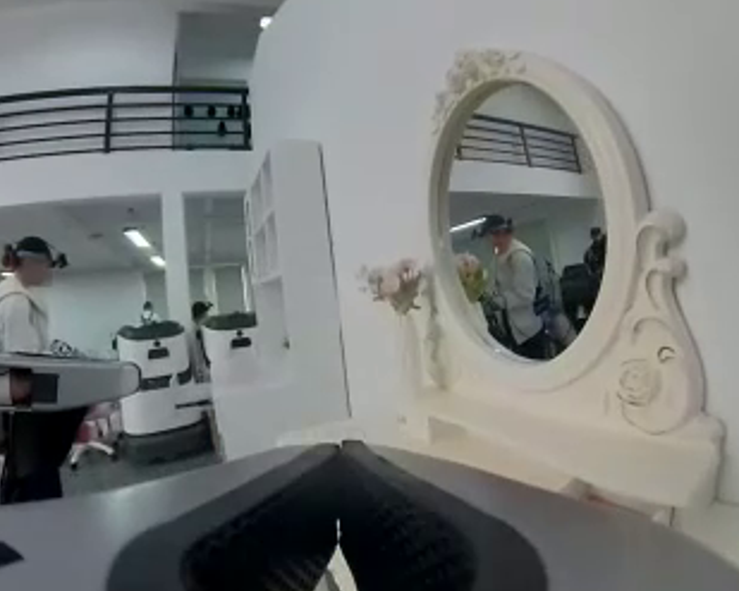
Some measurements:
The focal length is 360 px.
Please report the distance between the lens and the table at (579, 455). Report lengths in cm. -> roughly 47.9 cm
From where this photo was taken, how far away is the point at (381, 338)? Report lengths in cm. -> roughly 127.8 cm
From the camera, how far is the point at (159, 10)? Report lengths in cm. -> roughly 314.2 cm
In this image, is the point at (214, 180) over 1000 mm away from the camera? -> yes
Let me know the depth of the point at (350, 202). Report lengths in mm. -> roughly 1394 mm
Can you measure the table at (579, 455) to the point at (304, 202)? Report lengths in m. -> roughly 1.421 m
